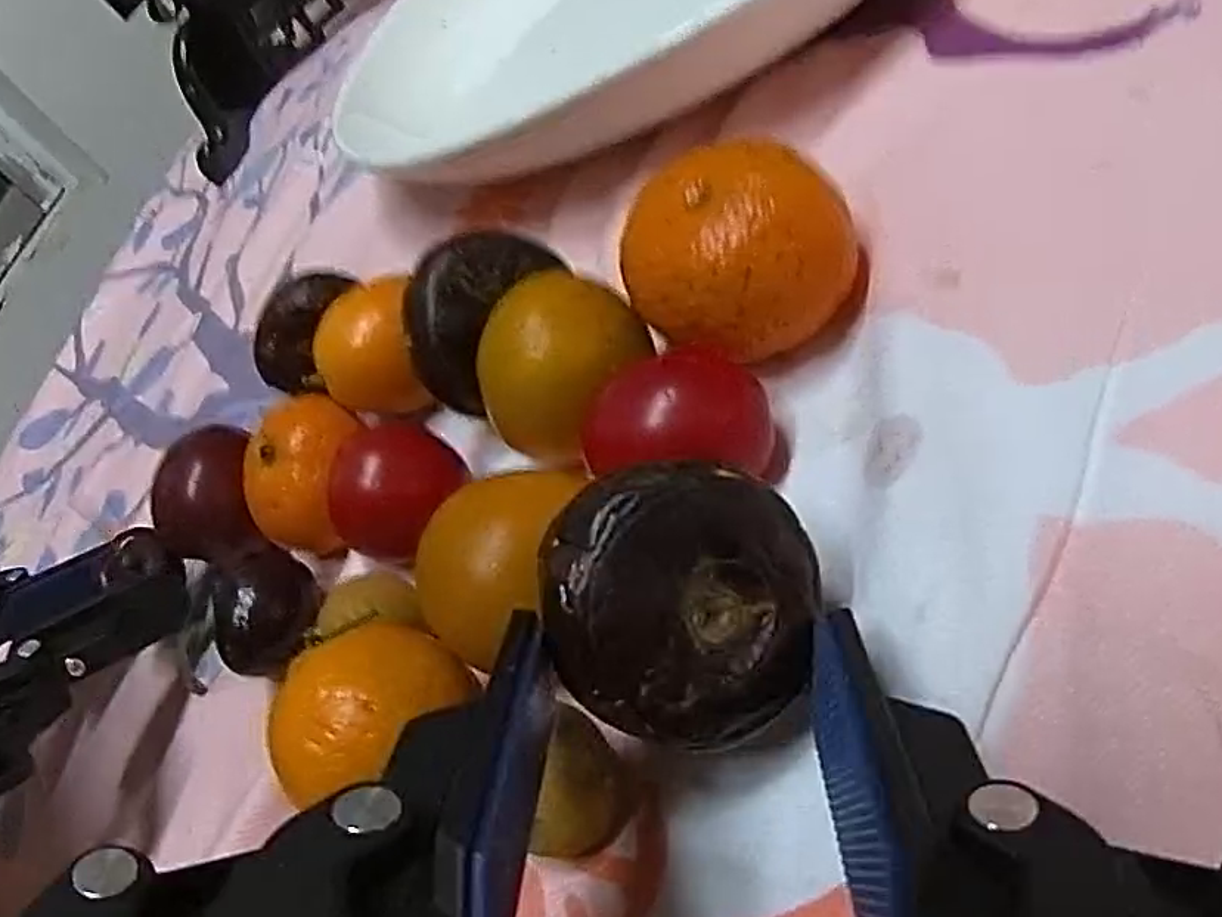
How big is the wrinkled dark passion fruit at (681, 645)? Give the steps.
True size ≈ 3.8 cm
Opposite edges: (681, 462), (681, 746)
Apparent size = 746 - 462 = 284 px
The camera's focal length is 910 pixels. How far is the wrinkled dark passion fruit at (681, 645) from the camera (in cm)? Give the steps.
Distance from the camera = focal length · true size / apparent size = 910 · 3.8 / 284 = 12.2 cm
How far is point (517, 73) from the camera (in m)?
0.315
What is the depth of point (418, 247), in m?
0.278
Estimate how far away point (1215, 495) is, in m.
0.114
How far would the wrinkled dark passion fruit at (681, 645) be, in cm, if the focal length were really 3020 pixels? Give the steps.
Distance from the camera = focal length · true size / apparent size = 3020 · 3.8 / 284 = 40.4 cm
